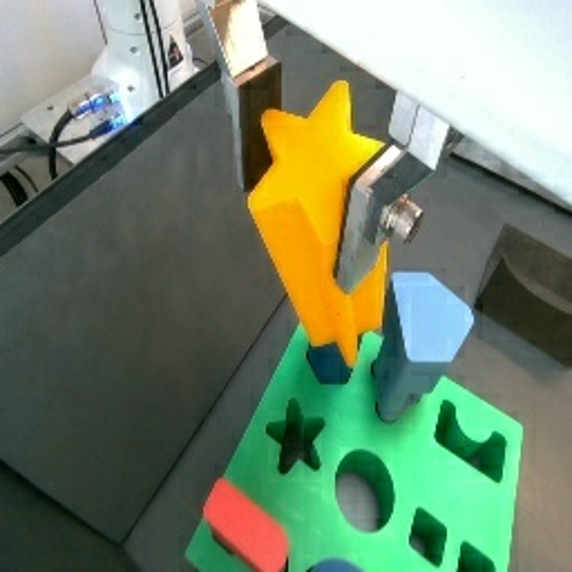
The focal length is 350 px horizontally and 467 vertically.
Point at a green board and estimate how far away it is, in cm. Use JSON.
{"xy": [443, 477], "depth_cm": 31.2}
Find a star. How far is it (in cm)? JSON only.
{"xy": [296, 436], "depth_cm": 34.8}
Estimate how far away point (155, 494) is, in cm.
34.6
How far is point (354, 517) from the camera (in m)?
0.334
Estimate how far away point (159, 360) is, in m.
0.349
